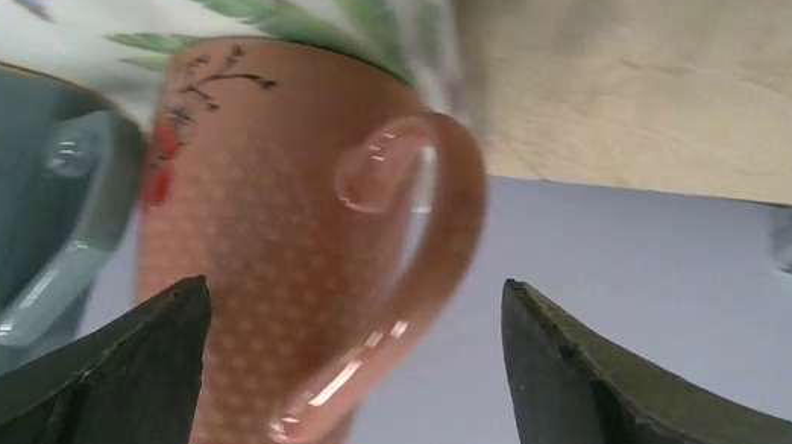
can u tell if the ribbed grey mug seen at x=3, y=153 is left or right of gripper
Left.
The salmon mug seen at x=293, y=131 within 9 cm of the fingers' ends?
Yes.
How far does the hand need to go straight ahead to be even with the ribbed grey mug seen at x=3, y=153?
6.0 cm.
